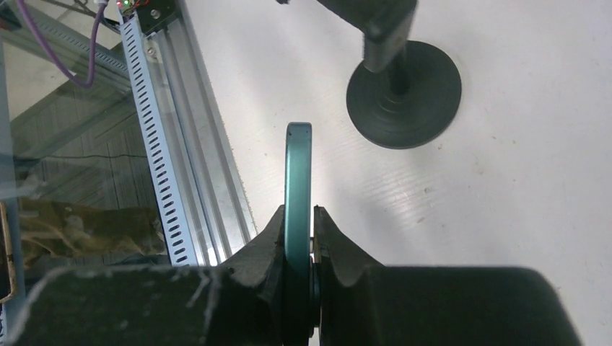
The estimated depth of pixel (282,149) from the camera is 36.2 cm.
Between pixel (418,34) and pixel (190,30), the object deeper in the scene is pixel (190,30).
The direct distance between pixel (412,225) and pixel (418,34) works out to 20.0 cm.
